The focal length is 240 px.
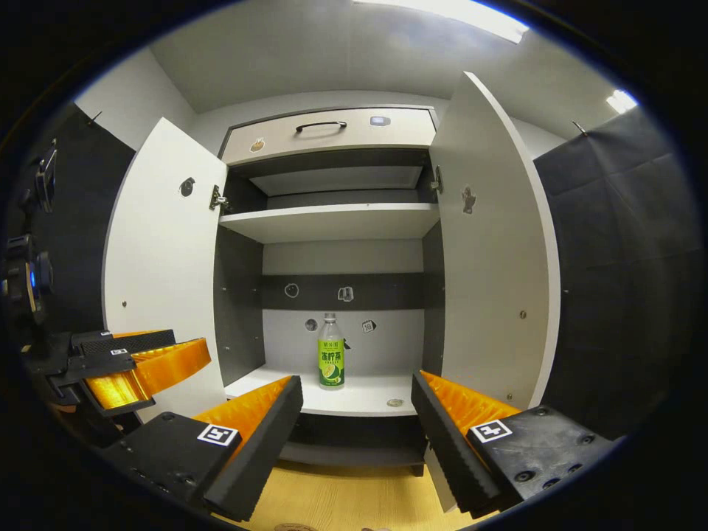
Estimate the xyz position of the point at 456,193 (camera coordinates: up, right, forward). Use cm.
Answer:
(12.6, 15.7, 32.3)

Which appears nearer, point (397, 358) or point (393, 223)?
point (393, 223)

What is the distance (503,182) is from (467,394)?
0.217 meters

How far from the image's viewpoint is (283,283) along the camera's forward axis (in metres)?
0.666

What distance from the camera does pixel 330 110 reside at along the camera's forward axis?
0.457 m

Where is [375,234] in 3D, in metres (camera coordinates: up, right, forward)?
(0.092, 0.054, 0.602)

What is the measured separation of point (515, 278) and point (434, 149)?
341 mm

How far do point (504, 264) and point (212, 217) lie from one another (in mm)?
512

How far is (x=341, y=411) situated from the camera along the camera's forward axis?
0.389 m

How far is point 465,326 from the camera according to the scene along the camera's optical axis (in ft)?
0.990

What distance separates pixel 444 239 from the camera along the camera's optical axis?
0.400 meters

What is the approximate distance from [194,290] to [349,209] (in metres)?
0.347

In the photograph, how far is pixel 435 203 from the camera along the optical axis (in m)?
0.424

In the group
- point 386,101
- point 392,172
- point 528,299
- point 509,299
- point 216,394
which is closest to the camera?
point 528,299

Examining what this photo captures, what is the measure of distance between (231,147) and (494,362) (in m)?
0.695

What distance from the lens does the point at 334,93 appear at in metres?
1.188

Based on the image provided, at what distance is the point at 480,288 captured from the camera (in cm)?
26.2

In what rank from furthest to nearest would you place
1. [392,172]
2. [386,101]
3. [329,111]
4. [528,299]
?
[386,101]
[392,172]
[329,111]
[528,299]

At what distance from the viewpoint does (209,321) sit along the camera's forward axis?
40.8 centimetres

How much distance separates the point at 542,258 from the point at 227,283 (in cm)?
57.1

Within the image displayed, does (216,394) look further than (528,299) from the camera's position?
Yes

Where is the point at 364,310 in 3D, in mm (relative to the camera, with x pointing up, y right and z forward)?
(-140, 30, 639)

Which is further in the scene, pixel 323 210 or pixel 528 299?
pixel 323 210
